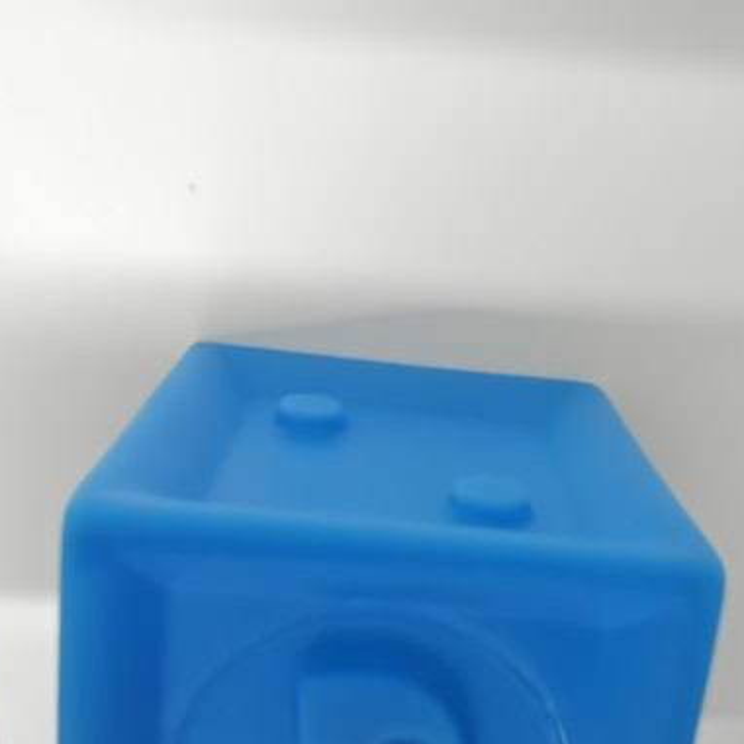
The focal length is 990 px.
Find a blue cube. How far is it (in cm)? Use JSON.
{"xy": [392, 611], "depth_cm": 8.4}
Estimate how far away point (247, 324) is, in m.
0.127
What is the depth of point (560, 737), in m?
0.087
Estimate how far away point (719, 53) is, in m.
0.118
